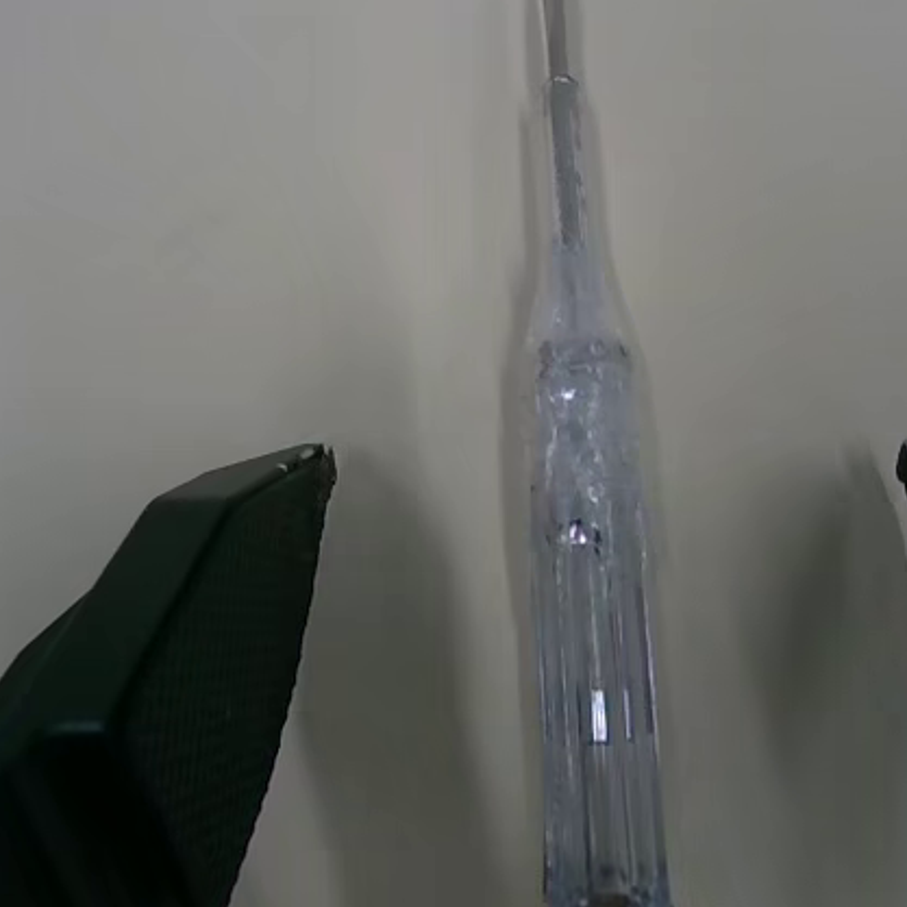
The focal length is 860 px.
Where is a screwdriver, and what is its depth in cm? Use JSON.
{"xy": [603, 801], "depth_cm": 9.4}
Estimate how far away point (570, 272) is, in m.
0.12
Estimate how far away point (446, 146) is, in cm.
13.2
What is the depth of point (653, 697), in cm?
10.2
